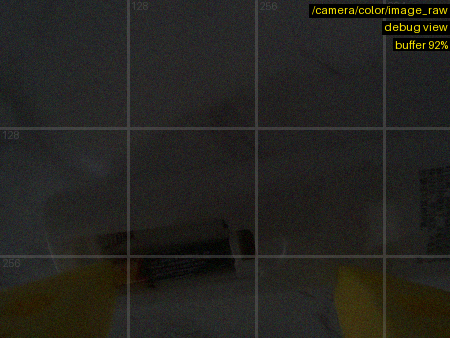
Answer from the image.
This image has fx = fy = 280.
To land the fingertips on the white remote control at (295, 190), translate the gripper 2.1 cm to the right, 3.1 cm up and 0.5 cm forward.
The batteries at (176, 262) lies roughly 1.8 cm from the fingertips.
